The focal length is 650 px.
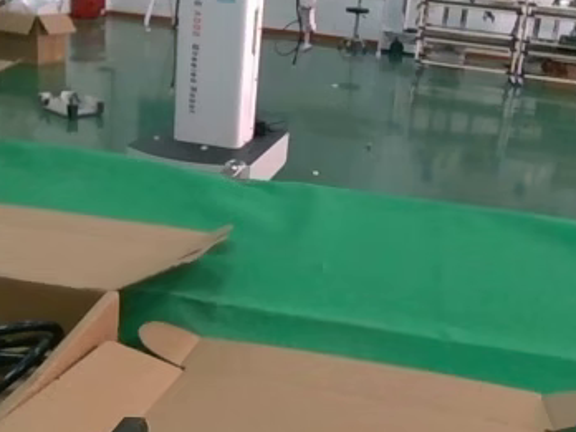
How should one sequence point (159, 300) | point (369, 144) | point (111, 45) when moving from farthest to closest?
point (111, 45) > point (369, 144) > point (159, 300)

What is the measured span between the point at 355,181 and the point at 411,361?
2938mm

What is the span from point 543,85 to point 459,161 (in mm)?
2924

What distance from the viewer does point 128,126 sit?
393.6cm

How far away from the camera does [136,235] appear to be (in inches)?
24.39

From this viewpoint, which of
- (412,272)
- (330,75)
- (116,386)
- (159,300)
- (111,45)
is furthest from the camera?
(111,45)

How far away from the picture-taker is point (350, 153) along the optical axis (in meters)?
3.775

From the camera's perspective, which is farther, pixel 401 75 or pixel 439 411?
pixel 401 75

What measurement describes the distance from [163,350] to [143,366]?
4.1cm

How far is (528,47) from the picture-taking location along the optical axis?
240.05 inches

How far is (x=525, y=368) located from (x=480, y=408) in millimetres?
79

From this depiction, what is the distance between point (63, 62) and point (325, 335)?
18.122 feet

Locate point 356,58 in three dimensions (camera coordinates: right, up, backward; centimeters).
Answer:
(69.9, 160.0, -648.0)

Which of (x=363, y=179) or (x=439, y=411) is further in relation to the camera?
(x=363, y=179)

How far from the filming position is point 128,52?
607.0 centimetres

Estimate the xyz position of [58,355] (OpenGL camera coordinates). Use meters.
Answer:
(-0.123, -0.075, -0.364)

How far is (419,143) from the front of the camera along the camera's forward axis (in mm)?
4058

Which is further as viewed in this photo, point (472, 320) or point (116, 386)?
point (472, 320)

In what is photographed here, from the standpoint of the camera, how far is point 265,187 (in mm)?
773

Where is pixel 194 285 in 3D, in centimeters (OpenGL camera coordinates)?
(-7.7, -5.7, -55.2)

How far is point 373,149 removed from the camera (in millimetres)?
3878

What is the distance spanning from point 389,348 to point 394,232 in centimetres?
21.6

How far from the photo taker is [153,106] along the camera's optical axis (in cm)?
437.9
